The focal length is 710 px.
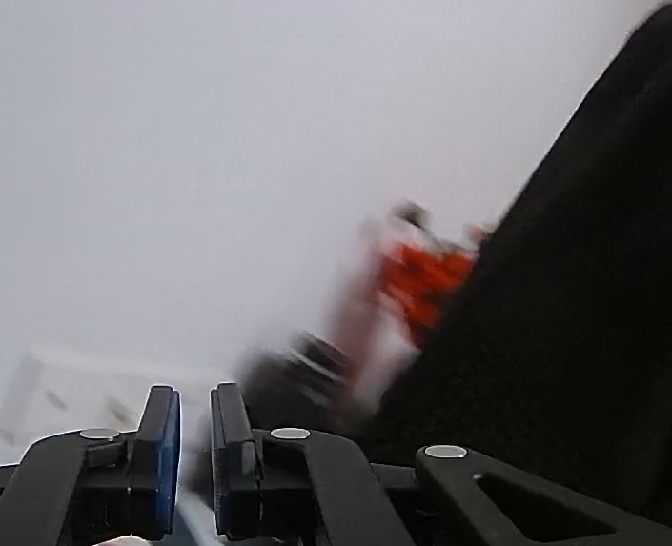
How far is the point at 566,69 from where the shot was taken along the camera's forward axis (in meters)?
1.112

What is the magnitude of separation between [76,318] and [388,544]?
585mm

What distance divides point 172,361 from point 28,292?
18.7 cm

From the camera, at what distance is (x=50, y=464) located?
3.48 inches

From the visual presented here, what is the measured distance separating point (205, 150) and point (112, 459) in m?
0.578

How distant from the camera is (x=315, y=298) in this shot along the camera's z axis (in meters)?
0.839

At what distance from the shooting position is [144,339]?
2.214ft

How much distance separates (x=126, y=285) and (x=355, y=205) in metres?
0.304

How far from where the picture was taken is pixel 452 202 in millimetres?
971

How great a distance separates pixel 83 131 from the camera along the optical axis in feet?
1.853

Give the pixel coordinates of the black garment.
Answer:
(610,293)

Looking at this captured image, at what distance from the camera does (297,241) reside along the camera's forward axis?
0.784m

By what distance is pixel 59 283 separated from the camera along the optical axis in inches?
23.08

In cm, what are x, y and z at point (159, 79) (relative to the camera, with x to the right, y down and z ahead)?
(-15.4, -17.2, 60.1)

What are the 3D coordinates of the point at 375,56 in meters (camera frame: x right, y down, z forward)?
(0.049, -0.241, 0.777)
